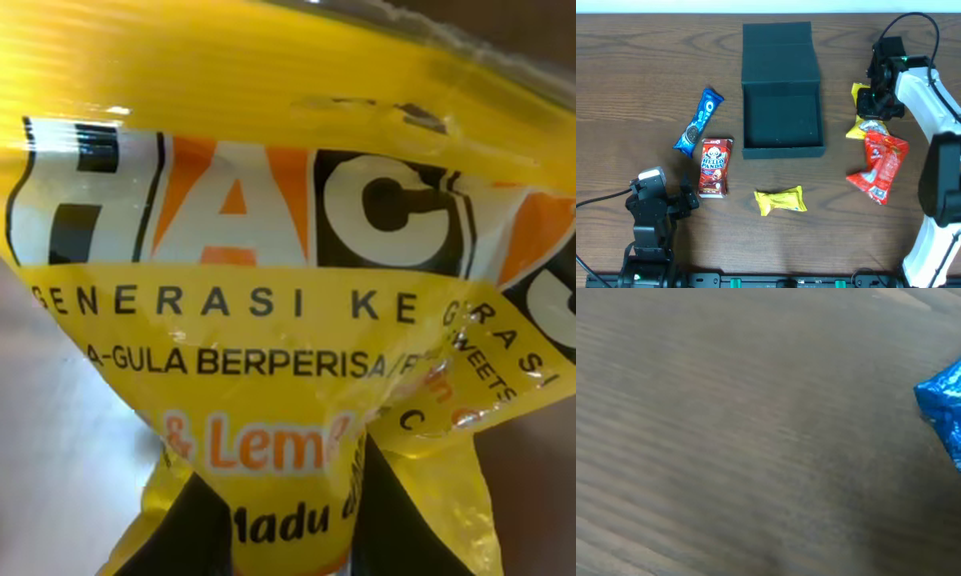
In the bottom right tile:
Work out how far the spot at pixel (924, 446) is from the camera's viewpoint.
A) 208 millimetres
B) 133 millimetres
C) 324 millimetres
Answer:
A)
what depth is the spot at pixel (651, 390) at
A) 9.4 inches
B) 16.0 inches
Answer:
A)
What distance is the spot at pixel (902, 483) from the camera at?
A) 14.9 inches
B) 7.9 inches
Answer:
B)
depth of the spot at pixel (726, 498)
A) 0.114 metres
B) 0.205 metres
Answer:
B)
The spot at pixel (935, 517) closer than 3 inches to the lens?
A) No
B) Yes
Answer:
A)
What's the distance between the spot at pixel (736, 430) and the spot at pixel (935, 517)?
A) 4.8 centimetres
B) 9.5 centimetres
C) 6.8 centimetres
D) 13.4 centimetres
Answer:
B)
